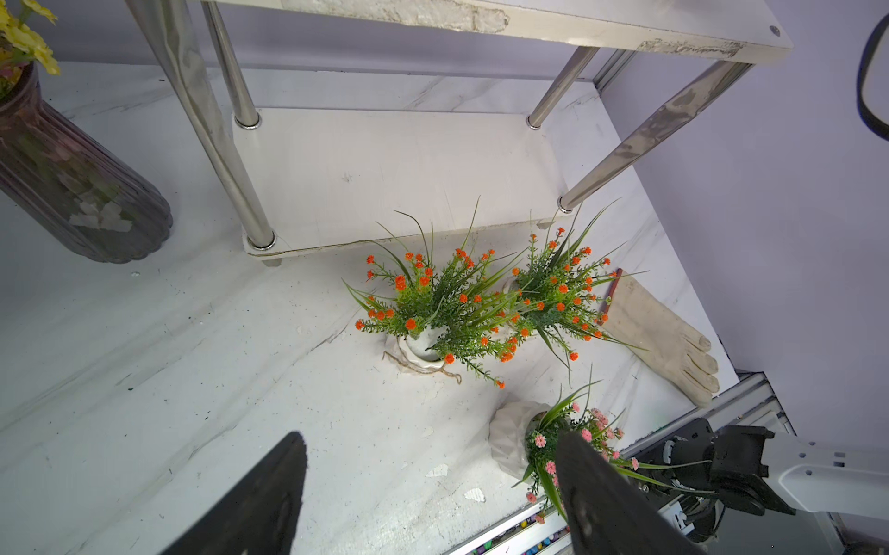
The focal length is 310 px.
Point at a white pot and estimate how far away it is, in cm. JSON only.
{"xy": [510, 422], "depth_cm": 39.4}
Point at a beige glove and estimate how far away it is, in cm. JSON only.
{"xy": [643, 324], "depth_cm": 57.0}
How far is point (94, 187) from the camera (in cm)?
29.1
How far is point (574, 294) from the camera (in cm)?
35.2
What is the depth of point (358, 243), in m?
0.403
